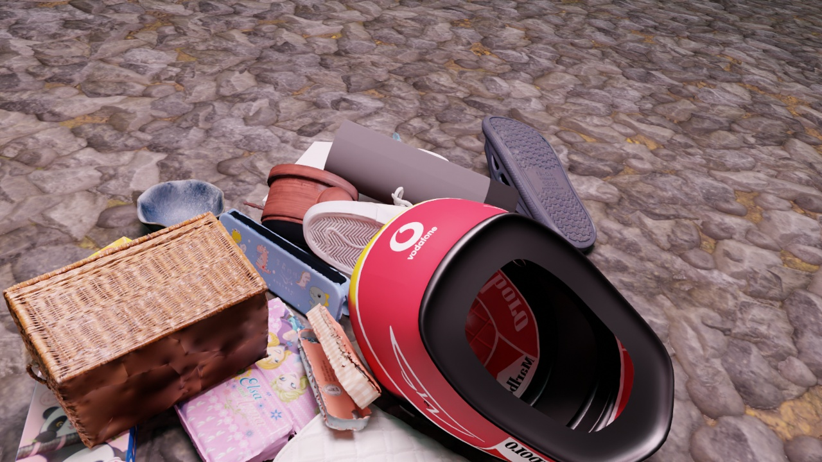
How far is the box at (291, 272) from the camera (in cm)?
70.0
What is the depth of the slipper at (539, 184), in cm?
90.4
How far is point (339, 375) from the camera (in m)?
0.530
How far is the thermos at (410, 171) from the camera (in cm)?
76.5
